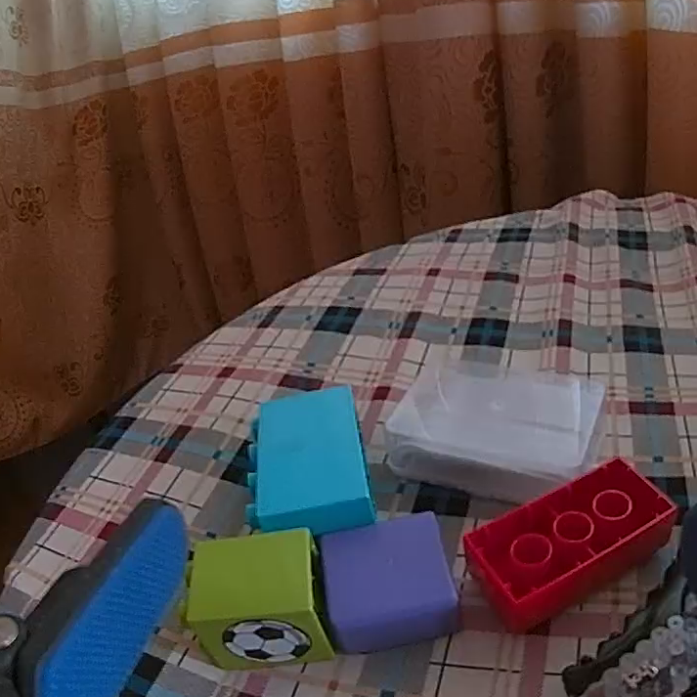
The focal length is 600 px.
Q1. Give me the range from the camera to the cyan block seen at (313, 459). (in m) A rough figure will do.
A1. 0.20 m

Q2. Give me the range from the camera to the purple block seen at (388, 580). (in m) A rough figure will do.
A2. 0.17 m

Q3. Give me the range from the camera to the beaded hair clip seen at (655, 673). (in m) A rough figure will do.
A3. 0.12 m

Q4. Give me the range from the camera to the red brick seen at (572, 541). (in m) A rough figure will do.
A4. 0.17 m

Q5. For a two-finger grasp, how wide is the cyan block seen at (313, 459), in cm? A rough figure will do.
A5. 4 cm

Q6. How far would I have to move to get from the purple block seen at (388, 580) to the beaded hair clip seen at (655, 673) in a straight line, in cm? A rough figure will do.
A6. 8 cm

